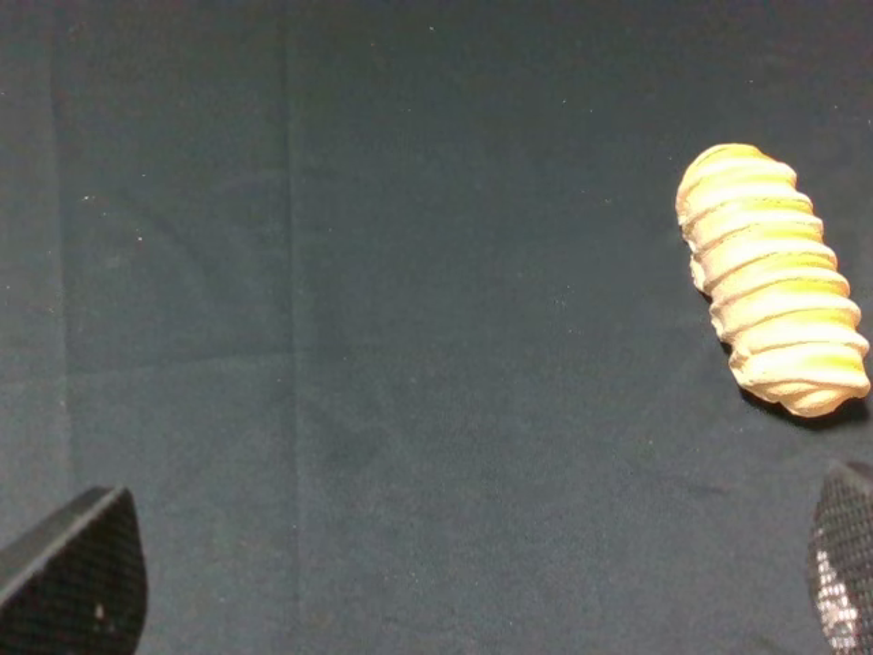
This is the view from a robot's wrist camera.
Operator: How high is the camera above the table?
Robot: approximately 34.1cm
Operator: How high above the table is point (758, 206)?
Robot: approximately 3.9cm
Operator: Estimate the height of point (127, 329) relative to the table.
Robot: approximately 0.0cm
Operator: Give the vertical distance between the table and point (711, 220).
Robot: approximately 3.0cm
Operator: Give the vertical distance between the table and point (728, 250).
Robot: approximately 3.0cm
